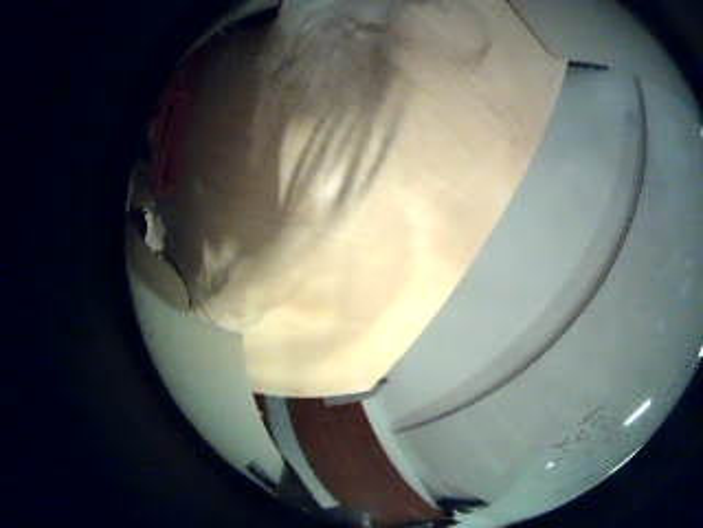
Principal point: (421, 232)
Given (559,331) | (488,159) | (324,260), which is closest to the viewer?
(324,260)

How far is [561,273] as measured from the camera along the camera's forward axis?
391mm

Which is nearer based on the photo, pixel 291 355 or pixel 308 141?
pixel 308 141

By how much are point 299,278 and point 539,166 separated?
68.2 cm

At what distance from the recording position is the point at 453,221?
0.12 metres

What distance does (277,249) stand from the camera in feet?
0.22

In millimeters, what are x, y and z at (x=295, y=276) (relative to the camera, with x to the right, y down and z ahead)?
(-71, 25, 77)

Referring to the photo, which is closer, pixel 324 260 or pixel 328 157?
pixel 328 157

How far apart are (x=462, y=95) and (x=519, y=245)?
54.1cm

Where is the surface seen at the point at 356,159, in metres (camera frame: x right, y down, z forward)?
(-0.029, -0.033, 0.068)

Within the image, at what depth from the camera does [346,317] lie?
0.11 meters

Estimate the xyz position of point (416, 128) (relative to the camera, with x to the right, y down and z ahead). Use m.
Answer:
(-0.003, -0.051, 0.073)

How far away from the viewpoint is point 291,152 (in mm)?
52

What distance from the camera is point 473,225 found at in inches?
5.06

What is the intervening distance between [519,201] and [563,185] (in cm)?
16.2

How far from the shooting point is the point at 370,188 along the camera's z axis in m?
0.08

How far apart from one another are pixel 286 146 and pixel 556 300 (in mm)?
619

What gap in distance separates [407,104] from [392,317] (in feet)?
0.51

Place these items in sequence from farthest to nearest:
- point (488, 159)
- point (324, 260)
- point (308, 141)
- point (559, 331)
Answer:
point (559, 331)
point (488, 159)
point (324, 260)
point (308, 141)

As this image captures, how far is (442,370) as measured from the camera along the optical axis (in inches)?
23.73

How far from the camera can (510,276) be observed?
1.664 ft

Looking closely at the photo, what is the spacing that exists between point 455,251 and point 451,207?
0.04 metres

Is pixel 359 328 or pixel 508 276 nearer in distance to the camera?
pixel 359 328
